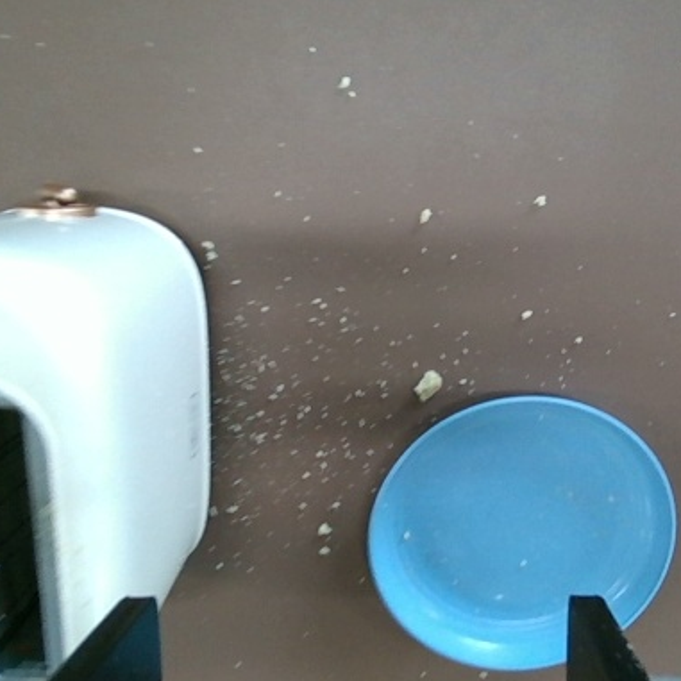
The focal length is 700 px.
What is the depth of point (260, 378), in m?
0.432
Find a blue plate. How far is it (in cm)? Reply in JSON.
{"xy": [521, 528], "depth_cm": 46.2}
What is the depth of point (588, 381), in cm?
44.2
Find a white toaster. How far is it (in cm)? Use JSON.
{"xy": [29, 431], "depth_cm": 26.9}
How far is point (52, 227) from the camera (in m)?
0.311
